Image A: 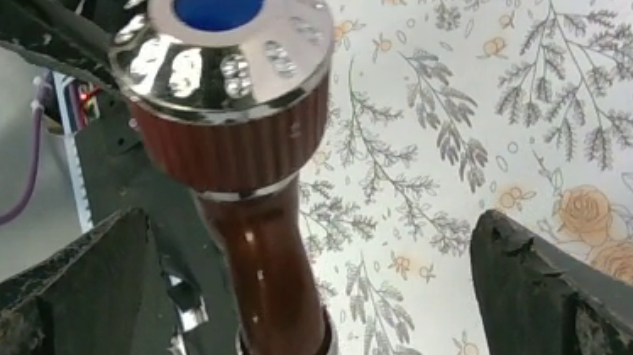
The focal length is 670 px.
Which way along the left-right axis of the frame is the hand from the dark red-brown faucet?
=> Right.
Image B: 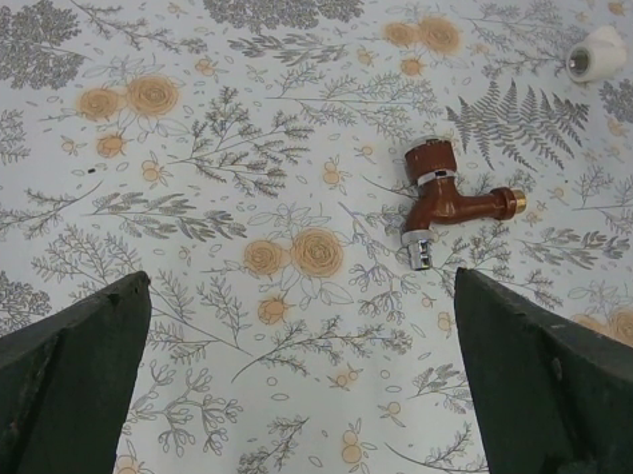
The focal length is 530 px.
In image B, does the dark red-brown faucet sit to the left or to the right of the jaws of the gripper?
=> Right.
